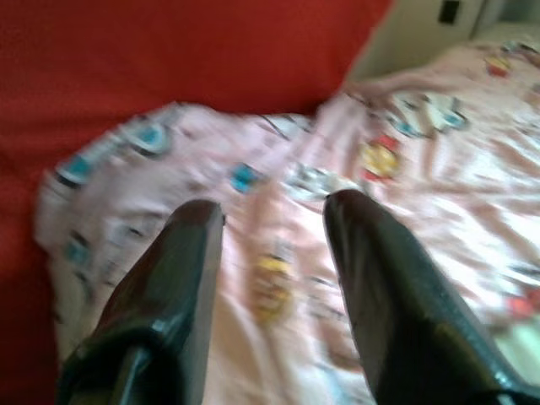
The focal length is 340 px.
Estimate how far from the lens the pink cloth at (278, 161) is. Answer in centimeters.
approx. 49.3 centimeters

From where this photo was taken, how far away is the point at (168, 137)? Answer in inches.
approx. 18.6 inches

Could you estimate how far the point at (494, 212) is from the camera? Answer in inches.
approx. 18.1 inches

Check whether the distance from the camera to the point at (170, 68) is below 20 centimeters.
no

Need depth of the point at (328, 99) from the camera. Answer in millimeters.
approx. 758 millimeters

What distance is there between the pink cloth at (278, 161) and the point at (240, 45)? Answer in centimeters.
approx. 17.1 centimeters

